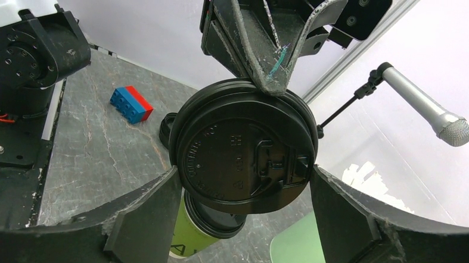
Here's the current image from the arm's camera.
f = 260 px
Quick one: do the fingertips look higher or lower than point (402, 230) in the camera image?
In the camera image, the fingertips appear higher than point (402, 230).
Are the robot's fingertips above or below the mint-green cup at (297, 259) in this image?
In the image, the robot's fingertips are above the mint-green cup at (297, 259).
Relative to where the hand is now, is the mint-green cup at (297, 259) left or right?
Measured against the claw, the mint-green cup at (297, 259) lies right.
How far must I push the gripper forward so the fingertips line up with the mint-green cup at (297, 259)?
In the gripper's forward direction, the gap from the tips to the mint-green cup at (297, 259) measures 4.3 centimetres.
